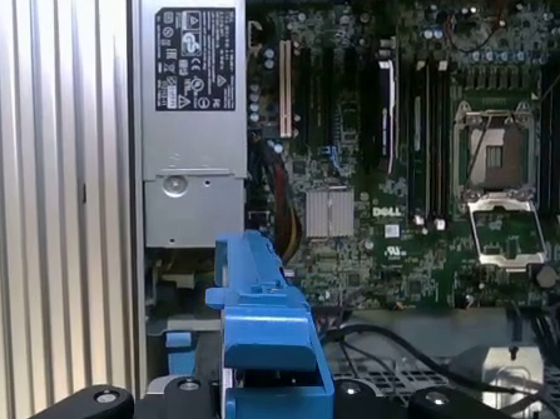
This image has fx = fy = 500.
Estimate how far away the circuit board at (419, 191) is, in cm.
46.7
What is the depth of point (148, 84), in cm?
31.2
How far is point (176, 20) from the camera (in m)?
0.310
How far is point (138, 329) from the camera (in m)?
0.321
